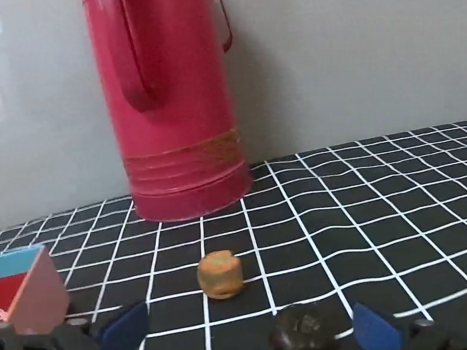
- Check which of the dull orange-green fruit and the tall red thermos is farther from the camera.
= tall red thermos
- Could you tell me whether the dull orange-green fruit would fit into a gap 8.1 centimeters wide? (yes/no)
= Yes.
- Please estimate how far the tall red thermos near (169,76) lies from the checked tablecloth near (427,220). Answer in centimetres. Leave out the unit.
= 27.2
